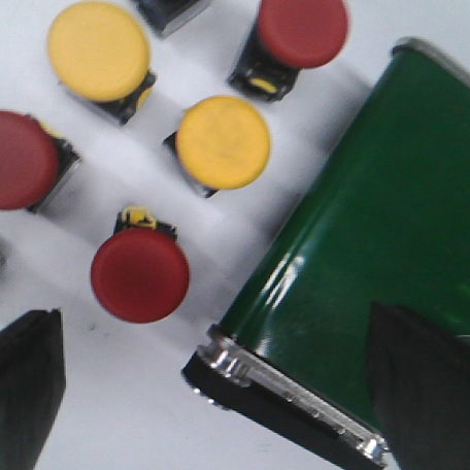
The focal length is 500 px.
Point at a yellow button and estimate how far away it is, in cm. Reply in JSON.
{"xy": [98, 48], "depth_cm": 19.0}
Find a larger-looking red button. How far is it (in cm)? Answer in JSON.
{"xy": [302, 31], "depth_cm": 20.3}
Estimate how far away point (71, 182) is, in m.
0.26
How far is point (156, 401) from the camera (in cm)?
27.5
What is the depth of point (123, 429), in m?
0.27
